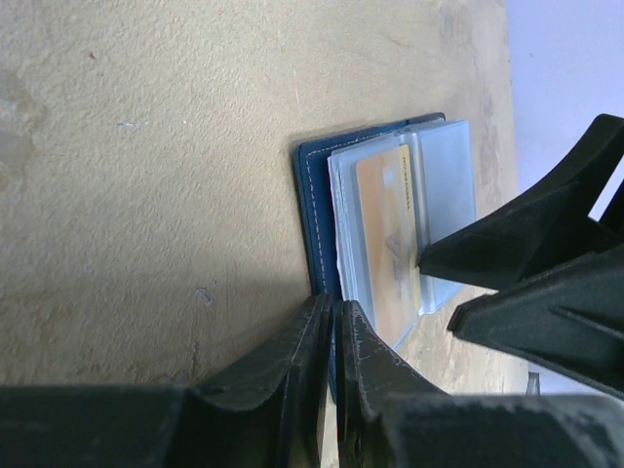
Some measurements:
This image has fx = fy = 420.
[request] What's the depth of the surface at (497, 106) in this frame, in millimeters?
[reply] 414mm
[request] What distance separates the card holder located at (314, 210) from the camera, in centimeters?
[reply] 14.7cm
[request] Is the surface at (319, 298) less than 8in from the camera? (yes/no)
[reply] Yes
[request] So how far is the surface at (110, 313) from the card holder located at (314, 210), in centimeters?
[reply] 7.3cm
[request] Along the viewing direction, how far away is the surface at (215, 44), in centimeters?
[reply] 11.7cm
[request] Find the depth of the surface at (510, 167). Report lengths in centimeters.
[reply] 47.0cm
